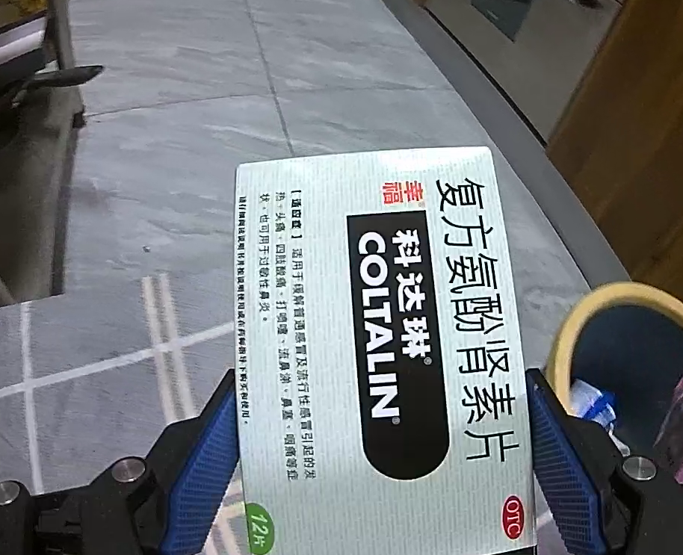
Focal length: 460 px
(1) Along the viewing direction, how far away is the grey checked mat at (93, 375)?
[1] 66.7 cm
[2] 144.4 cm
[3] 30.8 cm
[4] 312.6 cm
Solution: 3
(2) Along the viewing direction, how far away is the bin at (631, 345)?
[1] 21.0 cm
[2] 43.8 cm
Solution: 2
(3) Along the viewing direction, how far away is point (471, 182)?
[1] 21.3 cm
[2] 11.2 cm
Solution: 2
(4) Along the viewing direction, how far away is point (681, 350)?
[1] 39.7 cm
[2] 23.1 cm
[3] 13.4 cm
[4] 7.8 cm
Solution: 1
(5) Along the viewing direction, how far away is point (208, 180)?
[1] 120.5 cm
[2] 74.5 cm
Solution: 2
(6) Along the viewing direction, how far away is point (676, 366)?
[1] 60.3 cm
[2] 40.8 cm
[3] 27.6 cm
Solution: 2
